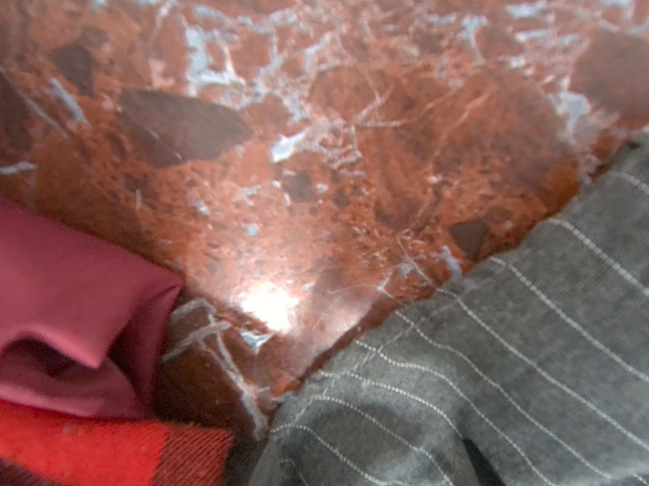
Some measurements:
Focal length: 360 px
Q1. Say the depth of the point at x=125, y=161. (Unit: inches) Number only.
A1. 3.4

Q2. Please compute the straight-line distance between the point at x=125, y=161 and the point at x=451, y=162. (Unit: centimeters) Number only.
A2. 7.2

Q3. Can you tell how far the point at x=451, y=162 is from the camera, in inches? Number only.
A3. 2.9

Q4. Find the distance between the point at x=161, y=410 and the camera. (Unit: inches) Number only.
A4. 4.5

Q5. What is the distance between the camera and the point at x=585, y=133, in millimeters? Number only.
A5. 66

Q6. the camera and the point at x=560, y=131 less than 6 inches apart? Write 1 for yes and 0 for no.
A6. 1

